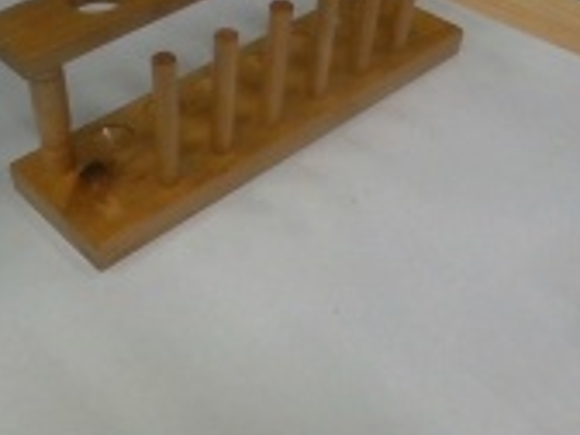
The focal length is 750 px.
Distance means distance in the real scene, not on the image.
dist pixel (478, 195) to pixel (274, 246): 3.8 inches.
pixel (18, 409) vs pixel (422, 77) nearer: Pixel (18, 409).
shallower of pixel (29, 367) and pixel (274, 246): Pixel (29, 367).
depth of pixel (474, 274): 12.1 inches.
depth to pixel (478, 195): 13.5 inches.
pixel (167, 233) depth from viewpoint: 12.3 inches.
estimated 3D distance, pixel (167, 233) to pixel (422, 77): 6.8 inches.
